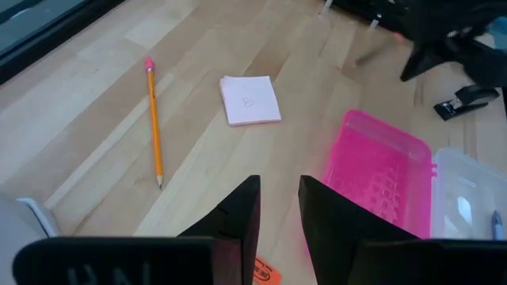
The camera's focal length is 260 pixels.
Please tell me the depth of the pencil at column 154, row 121 as seen from the camera. Report lengths in cm. A rough figure will do.
32 cm
Is the pencil at column 154, row 121 to your left, gripper-wise? (yes/no)
yes
